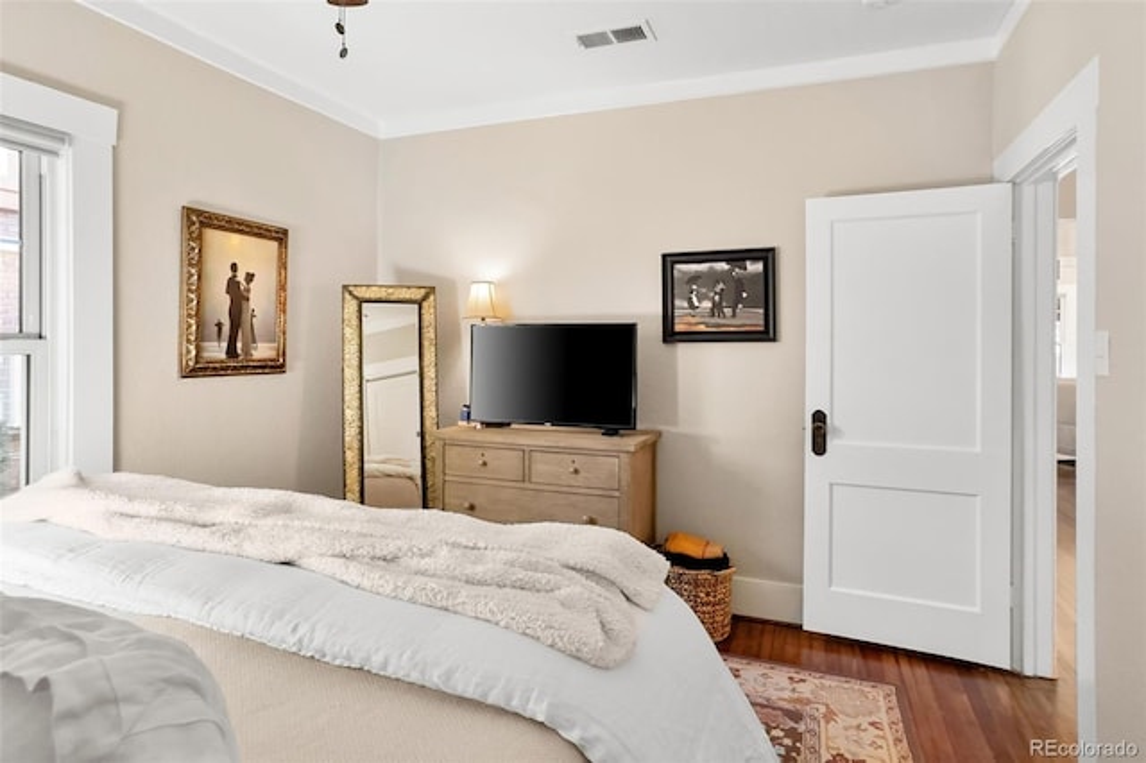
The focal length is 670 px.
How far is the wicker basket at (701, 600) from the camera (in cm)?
286.5
